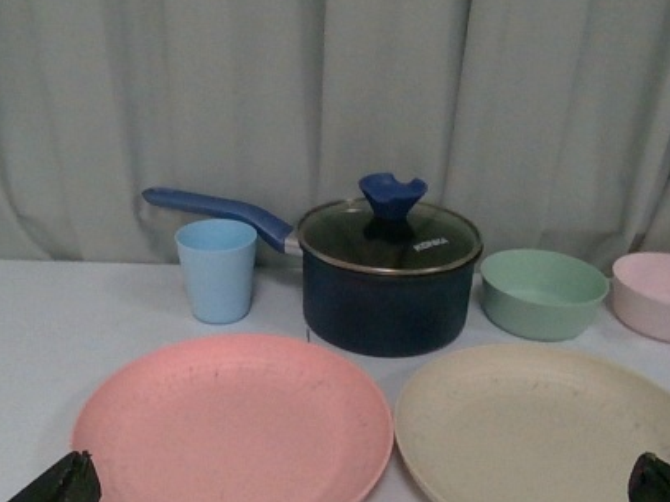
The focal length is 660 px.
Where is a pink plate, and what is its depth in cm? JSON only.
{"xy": [232, 436], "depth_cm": 48.9}
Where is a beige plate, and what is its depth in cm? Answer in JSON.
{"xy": [562, 450], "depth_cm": 47.4}
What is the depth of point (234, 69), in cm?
60.4
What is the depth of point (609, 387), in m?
0.521
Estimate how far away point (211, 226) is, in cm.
64.6
